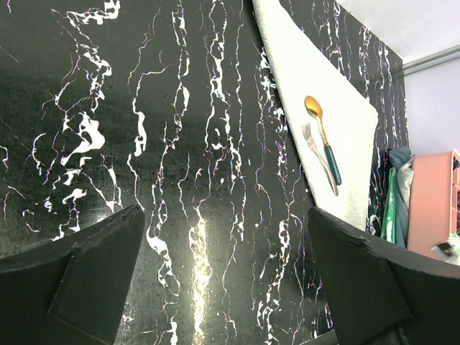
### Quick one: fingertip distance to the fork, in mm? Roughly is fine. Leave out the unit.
404

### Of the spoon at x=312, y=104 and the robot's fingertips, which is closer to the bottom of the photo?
the robot's fingertips

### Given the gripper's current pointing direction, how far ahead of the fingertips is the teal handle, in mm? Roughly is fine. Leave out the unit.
296

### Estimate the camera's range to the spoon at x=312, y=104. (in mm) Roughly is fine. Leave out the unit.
528

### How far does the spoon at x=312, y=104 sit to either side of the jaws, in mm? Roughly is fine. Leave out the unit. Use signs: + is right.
153

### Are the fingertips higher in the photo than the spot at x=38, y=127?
no

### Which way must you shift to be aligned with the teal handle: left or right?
right

